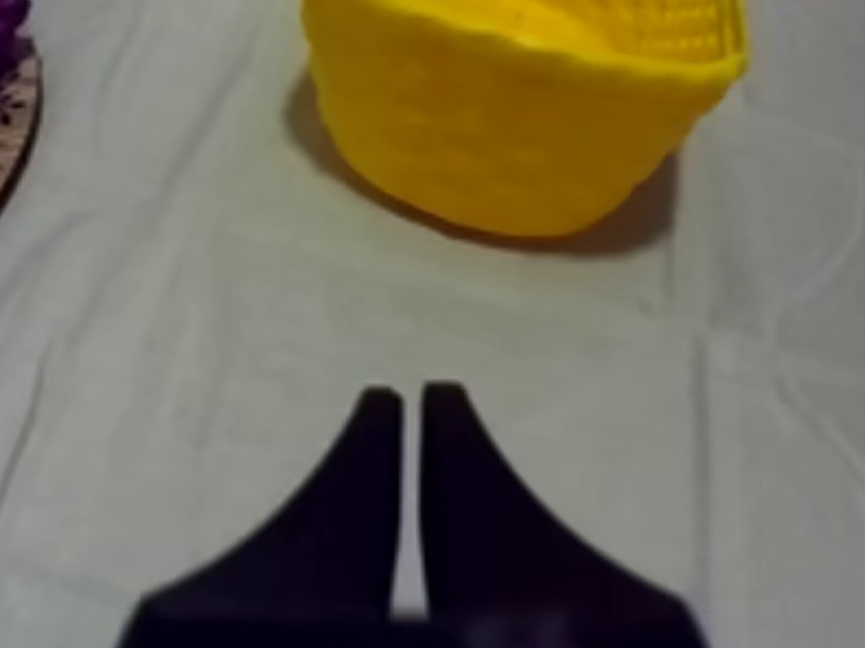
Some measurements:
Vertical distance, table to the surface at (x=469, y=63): 94 millimetres
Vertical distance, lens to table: 260 millimetres
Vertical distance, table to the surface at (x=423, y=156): 41 millimetres
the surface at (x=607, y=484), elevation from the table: 0 millimetres
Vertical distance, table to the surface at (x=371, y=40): 87 millimetres
